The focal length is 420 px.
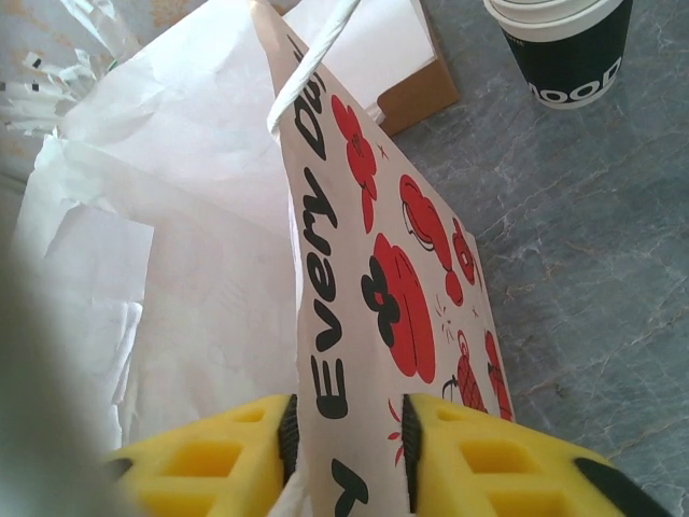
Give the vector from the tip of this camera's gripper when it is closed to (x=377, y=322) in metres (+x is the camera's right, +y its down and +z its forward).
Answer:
(0.008, -0.015, 0.031)

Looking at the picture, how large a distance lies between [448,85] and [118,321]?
319 millimetres

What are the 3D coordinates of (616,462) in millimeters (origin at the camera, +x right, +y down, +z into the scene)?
(164, 127, 255)

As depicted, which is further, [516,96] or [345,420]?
[516,96]

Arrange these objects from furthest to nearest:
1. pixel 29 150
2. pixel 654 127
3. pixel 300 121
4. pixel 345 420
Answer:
pixel 29 150
pixel 654 127
pixel 300 121
pixel 345 420

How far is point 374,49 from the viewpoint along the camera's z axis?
395 millimetres

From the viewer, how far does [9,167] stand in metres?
0.76

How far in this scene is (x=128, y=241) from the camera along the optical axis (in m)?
0.18

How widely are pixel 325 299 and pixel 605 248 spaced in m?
0.26

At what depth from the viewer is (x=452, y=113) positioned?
38.4 cm

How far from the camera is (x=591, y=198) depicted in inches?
11.94

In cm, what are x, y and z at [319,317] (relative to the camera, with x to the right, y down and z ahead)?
(-0.7, 1.4, 9.7)

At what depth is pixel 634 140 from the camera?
299mm

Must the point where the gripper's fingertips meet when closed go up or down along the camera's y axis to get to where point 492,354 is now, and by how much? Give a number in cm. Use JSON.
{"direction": "down", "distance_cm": 2.7}

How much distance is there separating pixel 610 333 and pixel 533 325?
48mm

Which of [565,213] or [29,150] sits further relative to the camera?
[29,150]

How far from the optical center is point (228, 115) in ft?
0.57

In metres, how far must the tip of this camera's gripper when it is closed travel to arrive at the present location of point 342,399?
0.004

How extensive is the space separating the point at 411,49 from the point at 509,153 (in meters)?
0.12

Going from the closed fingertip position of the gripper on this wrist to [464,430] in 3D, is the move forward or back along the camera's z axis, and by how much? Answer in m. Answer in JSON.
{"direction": "back", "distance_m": 0.021}

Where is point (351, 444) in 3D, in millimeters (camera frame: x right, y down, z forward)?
(1, 43, 95)

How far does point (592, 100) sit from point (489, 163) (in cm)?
8.7

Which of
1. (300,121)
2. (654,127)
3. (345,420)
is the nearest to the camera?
(345,420)

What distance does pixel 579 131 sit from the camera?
1.051 ft

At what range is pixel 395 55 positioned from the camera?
1.228 ft

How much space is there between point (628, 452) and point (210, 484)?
0.29m

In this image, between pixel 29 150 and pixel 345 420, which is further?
pixel 29 150
